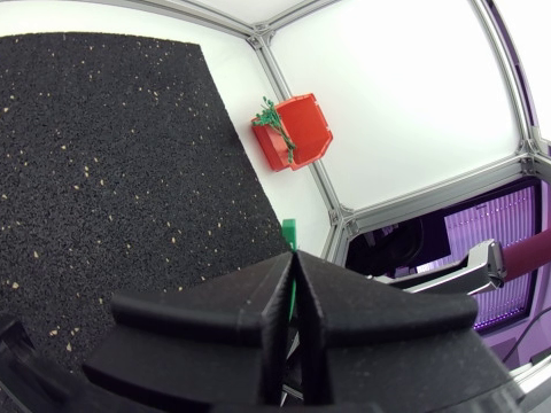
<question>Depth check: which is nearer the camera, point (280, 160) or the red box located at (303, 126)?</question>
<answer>point (280, 160)</answer>
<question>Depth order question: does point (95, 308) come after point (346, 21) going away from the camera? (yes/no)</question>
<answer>No</answer>
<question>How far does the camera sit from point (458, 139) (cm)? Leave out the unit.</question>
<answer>66.3</answer>
